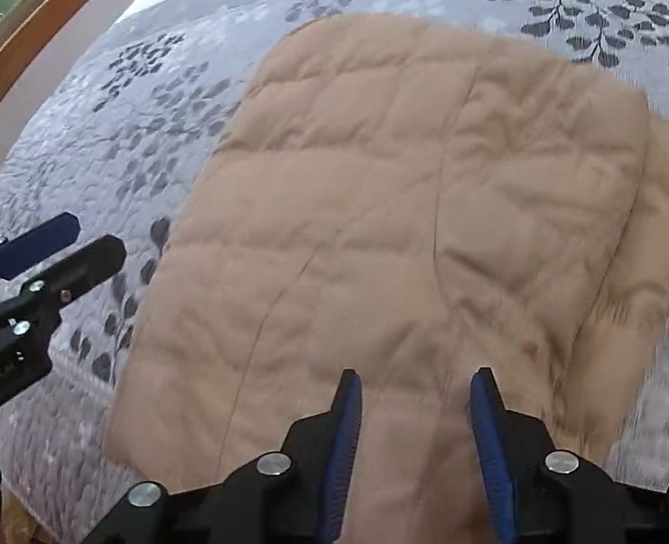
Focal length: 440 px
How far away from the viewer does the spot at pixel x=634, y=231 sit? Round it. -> 15 cm
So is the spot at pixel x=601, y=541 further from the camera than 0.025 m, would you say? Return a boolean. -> true
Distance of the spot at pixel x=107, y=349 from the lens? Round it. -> 32 cm
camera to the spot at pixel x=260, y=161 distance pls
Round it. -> 24 cm
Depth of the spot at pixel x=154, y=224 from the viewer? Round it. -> 36 cm
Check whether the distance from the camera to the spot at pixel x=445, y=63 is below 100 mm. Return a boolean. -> false
